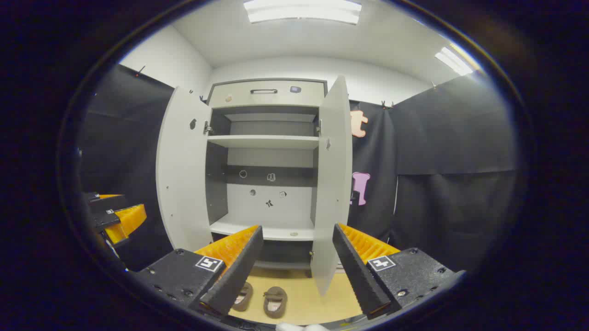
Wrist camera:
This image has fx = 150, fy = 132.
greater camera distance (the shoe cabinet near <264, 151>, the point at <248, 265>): the shoe cabinet near <264, 151>
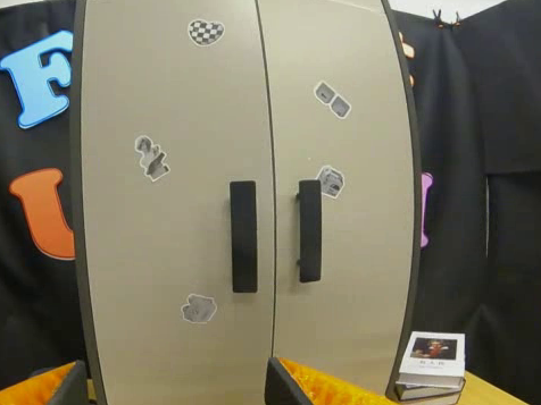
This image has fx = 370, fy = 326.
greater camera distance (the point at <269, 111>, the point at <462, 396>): the point at <462, 396>
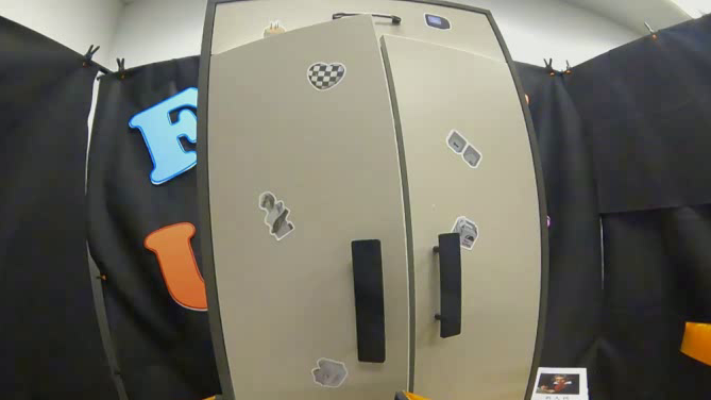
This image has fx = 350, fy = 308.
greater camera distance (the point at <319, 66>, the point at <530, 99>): the point at <530, 99>
